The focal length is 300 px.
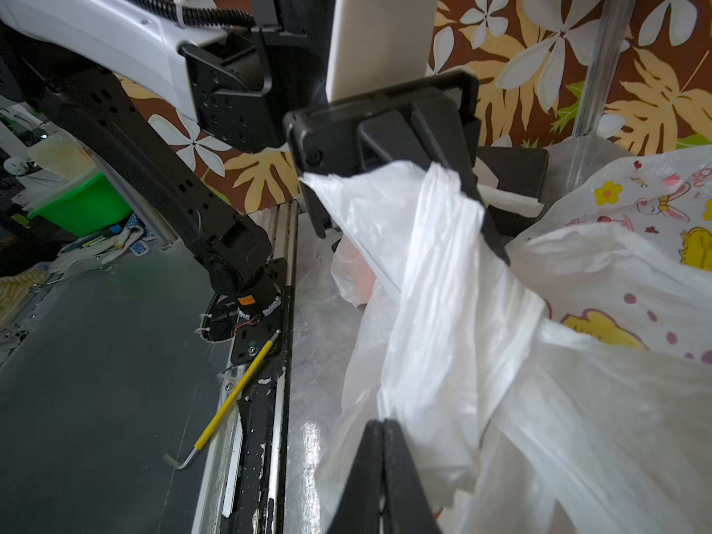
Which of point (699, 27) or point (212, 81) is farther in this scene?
point (699, 27)

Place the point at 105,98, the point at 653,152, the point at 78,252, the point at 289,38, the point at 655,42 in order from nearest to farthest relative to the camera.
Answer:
the point at 289,38
the point at 105,98
the point at 655,42
the point at 653,152
the point at 78,252

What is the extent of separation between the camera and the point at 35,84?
0.987 feet

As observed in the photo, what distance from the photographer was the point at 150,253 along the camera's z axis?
71.7 centimetres

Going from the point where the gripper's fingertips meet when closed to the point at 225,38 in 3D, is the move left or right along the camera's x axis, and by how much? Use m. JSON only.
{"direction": "left", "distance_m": 0.103}

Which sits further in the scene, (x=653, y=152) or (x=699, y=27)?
(x=653, y=152)

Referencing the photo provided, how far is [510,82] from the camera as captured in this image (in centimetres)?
62.2

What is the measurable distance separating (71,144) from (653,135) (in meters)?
1.345

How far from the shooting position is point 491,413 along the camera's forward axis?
86 millimetres

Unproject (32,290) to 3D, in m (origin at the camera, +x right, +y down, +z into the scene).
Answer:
(-0.714, 0.050, 0.728)

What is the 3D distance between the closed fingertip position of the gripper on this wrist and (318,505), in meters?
0.283

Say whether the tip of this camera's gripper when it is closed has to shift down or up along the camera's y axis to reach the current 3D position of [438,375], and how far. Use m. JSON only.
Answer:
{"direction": "up", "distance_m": 0.021}

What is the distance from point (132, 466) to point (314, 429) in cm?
22.7

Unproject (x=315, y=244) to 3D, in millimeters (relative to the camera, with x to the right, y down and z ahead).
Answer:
(-78, -41, 605)

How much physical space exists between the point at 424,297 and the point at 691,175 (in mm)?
600

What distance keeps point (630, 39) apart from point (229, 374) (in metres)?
0.920

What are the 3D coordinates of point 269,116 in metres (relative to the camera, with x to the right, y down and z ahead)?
(-0.059, -0.097, 0.213)

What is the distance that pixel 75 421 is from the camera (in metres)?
0.455

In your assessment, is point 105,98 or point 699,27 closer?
point 105,98

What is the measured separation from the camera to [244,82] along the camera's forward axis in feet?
0.693

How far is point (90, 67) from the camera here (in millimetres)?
320

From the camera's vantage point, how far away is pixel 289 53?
20.1 cm

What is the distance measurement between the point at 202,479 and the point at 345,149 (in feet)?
1.281

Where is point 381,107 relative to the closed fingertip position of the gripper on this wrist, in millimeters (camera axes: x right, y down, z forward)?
(3, -115, 35)

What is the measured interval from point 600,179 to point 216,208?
583 mm

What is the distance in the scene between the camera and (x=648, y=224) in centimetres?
41.5

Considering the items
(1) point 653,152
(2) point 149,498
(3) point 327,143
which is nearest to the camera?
(3) point 327,143
